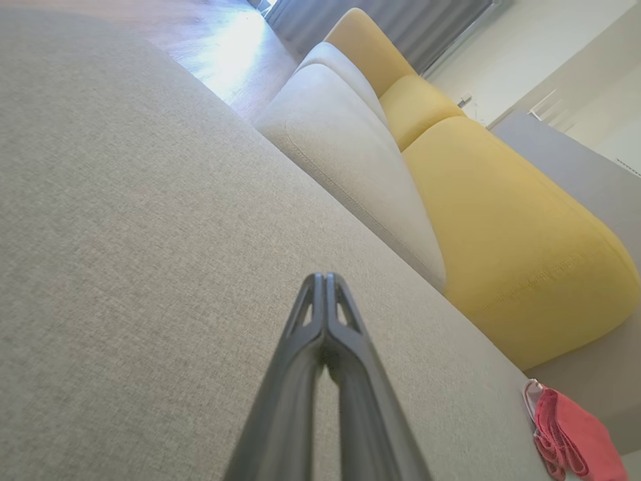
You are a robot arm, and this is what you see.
Relative to the camera, the spot at [34, 213] sits at a depth of 156 mm.
Along the optical axis, the spot at [412, 157] is offset behind the spot at [17, 371] by 1428 mm.
Seen from the camera, of the spot at [172, 188] and the spot at [424, 110] the further one is the spot at [424, 110].
In camera coordinates, the spot at [6, 275] has a depth of 133 mm.
The distance from the camera to the spot at [428, 37] is 3270 mm.
